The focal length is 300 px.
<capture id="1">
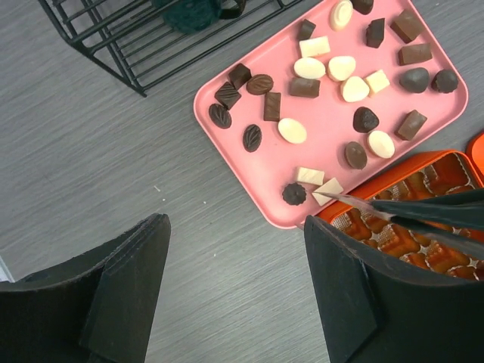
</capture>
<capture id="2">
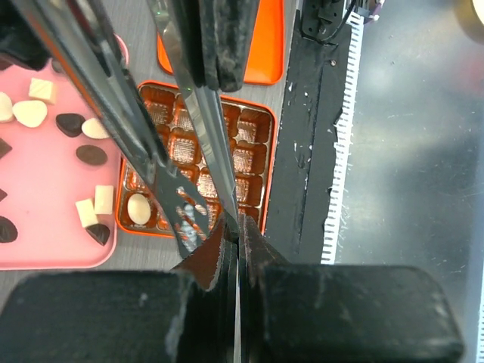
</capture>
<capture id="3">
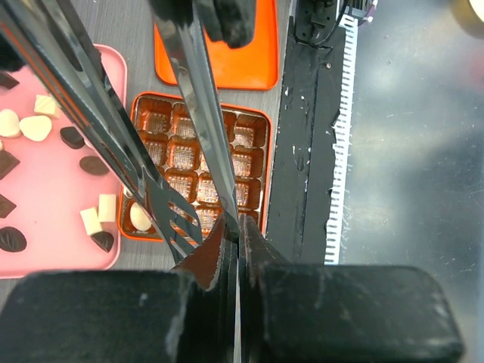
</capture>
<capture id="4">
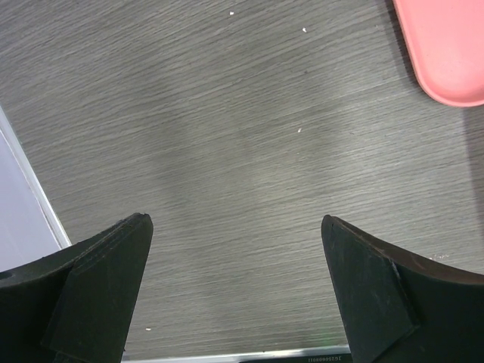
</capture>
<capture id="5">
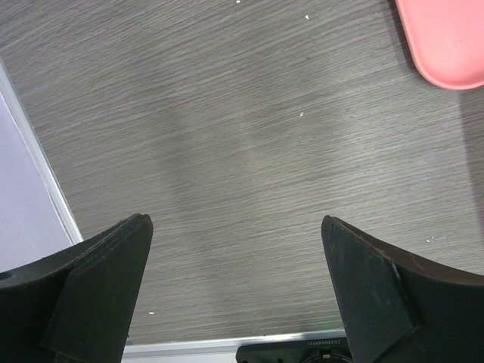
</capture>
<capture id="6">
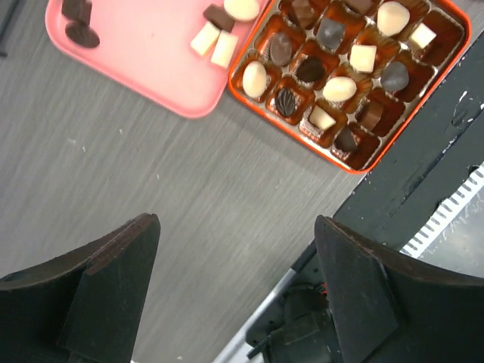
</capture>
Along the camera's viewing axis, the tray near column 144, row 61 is 35.1 centimetres out.
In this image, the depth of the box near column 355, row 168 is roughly 32.6 centimetres.
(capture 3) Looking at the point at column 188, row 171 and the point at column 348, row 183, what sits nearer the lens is the point at column 188, row 171.
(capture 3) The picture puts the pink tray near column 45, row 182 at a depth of 38.0 centimetres.
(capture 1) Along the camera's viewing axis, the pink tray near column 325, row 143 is 39.0 centimetres out.
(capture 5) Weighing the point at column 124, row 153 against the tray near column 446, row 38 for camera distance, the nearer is the tray near column 446, row 38.
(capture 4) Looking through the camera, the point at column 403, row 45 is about 20.3 centimetres away.
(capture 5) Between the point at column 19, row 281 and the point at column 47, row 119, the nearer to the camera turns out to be the point at column 19, row 281.
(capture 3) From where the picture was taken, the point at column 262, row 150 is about 41.0 centimetres away.
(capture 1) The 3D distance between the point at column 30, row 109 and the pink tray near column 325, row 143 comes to 39.9 centimetres.
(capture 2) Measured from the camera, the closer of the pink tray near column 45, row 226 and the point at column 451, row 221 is the pink tray near column 45, row 226.
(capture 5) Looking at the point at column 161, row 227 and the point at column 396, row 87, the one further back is the point at column 161, row 227.
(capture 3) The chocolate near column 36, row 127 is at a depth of 36.6 centimetres.
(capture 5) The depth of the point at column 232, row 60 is 24.5 centimetres.
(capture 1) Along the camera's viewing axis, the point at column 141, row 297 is 10.8 centimetres out.
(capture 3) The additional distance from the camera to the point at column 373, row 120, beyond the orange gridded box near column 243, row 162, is 7.1 centimetres.
